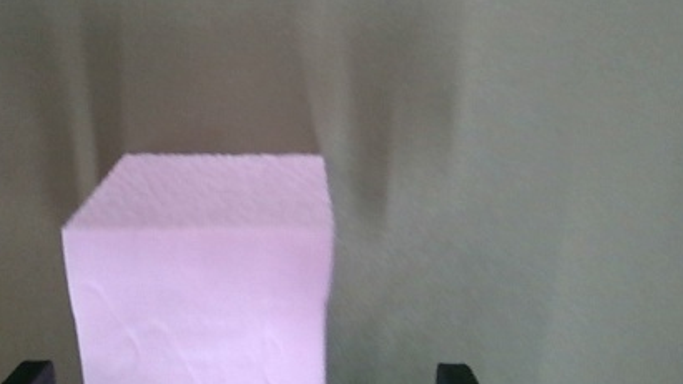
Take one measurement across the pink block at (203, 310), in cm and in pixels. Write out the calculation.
Actual size ≈ 5.6 cm
Endpoints: (73, 310), (324, 310)
Apparent size = 324 - 73 = 251 px
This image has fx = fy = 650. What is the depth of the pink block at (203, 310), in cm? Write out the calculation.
Depth = focal length * actual size / apparent size = 650 * 5.6 / 251 = 14.5 cm
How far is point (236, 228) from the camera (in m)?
0.138
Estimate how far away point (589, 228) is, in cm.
20.0
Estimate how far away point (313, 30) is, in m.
0.185
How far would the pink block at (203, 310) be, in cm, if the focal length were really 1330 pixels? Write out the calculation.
Depth = focal length * actual size / apparent size = 1330 * 5.6 / 251 = 29.7 cm
